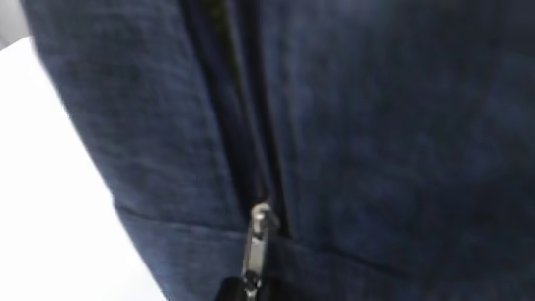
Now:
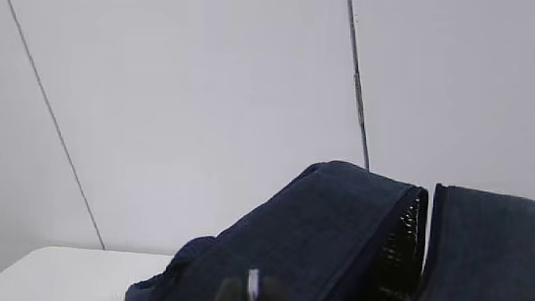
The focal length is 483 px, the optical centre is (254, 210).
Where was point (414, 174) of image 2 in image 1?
out of view
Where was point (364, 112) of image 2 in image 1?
out of view
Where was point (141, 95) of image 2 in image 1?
out of view
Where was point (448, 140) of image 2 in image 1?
out of view
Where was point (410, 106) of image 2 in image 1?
out of view
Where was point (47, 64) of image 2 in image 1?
out of view
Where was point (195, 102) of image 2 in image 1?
out of view
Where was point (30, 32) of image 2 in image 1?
out of view
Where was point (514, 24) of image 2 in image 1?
out of view
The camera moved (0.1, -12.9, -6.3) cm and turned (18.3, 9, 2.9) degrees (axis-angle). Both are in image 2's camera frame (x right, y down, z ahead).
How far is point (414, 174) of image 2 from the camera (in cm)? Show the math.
In image 1: out of view, so can't triangulate
Depth by eye ~ 44.4 cm
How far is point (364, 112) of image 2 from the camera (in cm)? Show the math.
In image 1: out of view, so can't triangulate
Depth by eye ~ 43.9 cm
